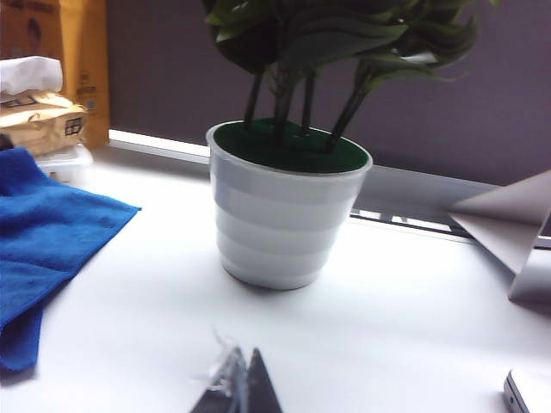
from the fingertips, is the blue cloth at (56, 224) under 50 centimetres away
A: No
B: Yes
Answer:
B
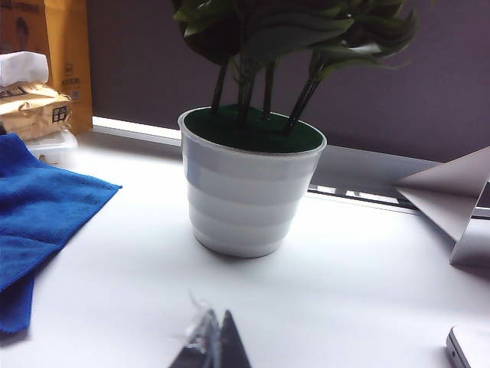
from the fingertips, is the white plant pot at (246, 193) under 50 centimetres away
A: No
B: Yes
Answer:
B
